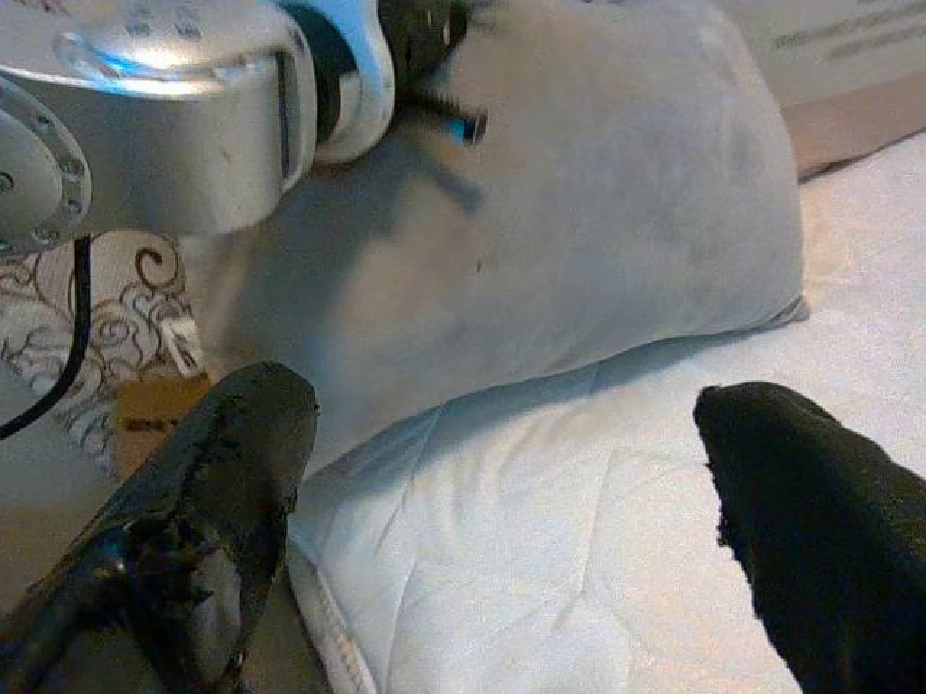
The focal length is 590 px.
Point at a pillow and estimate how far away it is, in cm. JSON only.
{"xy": [618, 216], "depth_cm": 31.0}
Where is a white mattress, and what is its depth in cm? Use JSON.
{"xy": [518, 541], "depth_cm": 30.8}
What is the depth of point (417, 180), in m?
0.264
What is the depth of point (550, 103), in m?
0.283
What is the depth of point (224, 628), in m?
0.065
